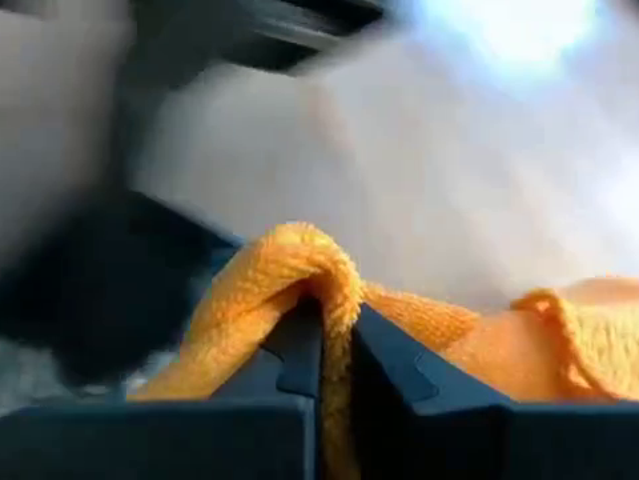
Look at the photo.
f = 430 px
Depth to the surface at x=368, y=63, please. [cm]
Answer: 17.5 centimeters from the camera.
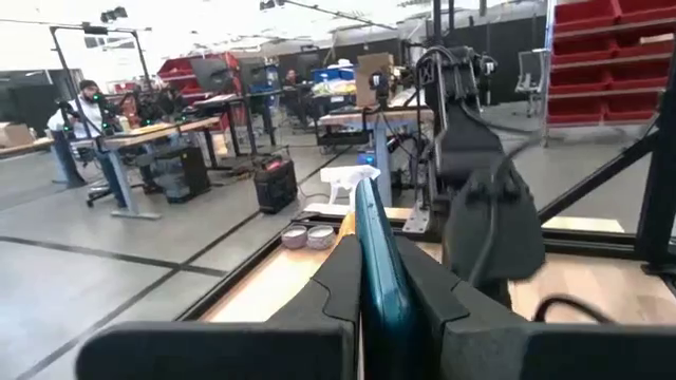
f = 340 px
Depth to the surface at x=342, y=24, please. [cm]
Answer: 504.0 centimeters from the camera.
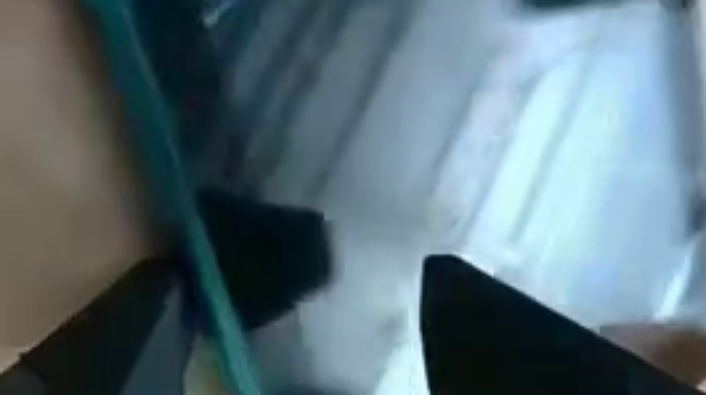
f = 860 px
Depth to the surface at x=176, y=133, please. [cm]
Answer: 10.0 centimeters from the camera.
